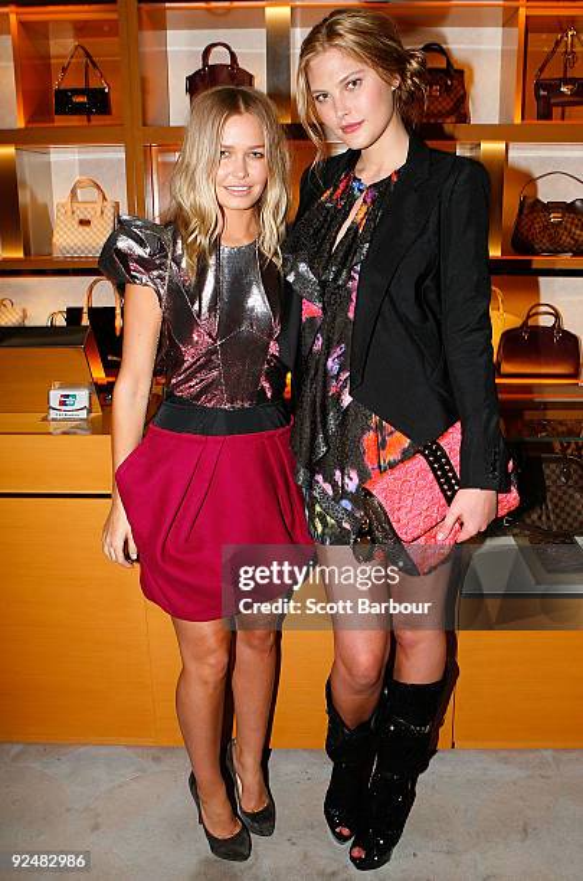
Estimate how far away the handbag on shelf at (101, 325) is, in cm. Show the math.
Opposite edges: (104, 277), (104, 371)
Real span ≈ 30.9 cm
Span in the image = 371 - 277 = 94 px
Focal length ≈ 880 px
Depth = focal length * real span / span in the image = 880 * 30.9 / 94 = 289.3 cm
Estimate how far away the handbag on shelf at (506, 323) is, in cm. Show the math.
Opposite edges: (492, 286), (497, 352)
Real span ≈ 22.8 cm
Span in the image = sqrt((497 - 492)^2 + (352 - 286)^2) = 66 px
Depth = focal length * real span / span in the image = 880 * 22.8 / 66 = 304.0 cm
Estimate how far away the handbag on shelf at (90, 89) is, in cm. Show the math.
Opposite edges: (78, 43), (78, 117)
Real span ≈ 24.0 cm
Span in the image = 117 - 43 = 74 px
Depth = focal length * real span / span in the image = 880 * 24.0 / 74 = 285.4 cm
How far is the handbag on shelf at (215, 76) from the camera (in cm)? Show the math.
Opposite edges: (185, 92), (253, 75)
Real span ≈ 21.6 cm
Span in the image = sqrt((253 - 185)^2 + (92 - 75)^2) = 70 px
Depth = focal length * real span / span in the image = 880 * 21.6 / 70 = 271.5 cm
